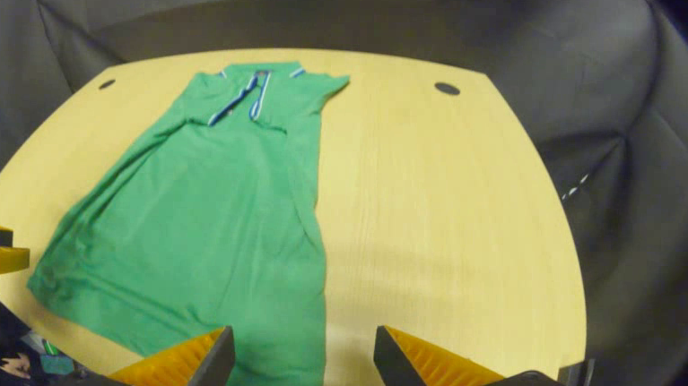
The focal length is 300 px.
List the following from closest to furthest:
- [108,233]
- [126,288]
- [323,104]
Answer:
[126,288]
[108,233]
[323,104]

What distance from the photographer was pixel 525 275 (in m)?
0.26

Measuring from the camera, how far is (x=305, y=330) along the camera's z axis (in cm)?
21.3

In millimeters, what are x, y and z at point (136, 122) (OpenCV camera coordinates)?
(-357, -151, 395)

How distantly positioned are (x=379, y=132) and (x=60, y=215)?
19.05 inches

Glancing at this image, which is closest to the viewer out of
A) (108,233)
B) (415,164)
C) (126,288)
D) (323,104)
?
(126,288)

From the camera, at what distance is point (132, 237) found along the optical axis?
0.24m

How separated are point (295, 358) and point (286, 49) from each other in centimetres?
71.7

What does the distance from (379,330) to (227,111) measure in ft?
1.34

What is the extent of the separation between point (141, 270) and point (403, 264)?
26.1cm

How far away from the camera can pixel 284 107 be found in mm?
420

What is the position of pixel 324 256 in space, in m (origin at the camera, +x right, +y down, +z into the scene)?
(-0.018, 0.067, 0.262)

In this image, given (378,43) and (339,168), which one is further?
(378,43)

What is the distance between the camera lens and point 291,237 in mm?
272

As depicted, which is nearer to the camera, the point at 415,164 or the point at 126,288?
the point at 126,288

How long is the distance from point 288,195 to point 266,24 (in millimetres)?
531

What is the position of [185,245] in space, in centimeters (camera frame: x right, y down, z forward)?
(-15.7, 5.9, 25.0)

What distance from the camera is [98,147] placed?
347 millimetres

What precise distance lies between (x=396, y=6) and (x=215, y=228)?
60.2 cm

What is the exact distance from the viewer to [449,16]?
1.601ft

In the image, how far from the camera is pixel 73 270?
200mm

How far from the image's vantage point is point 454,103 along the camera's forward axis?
489mm
